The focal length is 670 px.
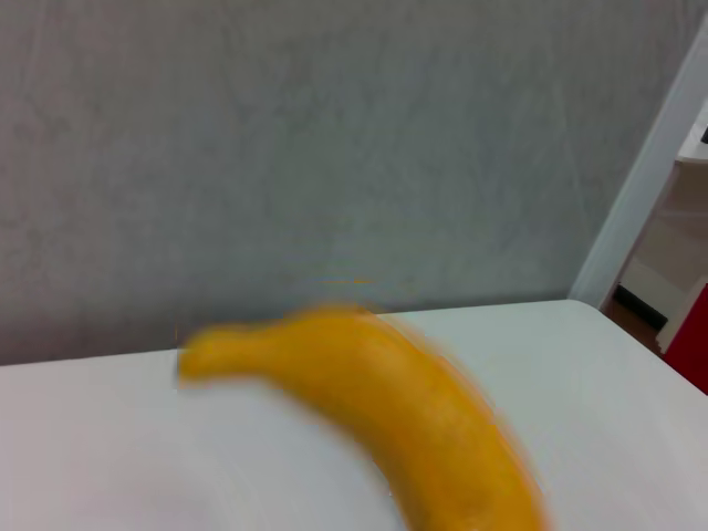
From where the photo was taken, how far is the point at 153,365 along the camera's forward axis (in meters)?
0.52

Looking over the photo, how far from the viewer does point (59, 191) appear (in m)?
0.47

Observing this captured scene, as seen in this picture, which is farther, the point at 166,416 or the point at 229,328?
the point at 229,328

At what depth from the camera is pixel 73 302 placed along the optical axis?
519 mm

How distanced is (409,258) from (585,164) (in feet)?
0.70

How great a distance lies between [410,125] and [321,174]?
0.290ft

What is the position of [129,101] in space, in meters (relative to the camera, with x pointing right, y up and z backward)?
(-0.146, 0.113, -0.458)

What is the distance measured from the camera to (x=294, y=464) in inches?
18.60

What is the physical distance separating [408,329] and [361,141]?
20.7 centimetres

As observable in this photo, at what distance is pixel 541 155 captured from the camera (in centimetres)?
66.8

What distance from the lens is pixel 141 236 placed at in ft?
1.69

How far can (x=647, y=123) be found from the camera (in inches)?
28.53

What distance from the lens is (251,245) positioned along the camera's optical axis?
0.57 metres

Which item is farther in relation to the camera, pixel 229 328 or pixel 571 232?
pixel 571 232

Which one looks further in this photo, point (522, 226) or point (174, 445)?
point (522, 226)

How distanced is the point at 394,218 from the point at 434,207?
44 mm

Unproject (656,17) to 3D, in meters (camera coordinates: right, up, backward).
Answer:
(0.291, 0.237, -0.640)
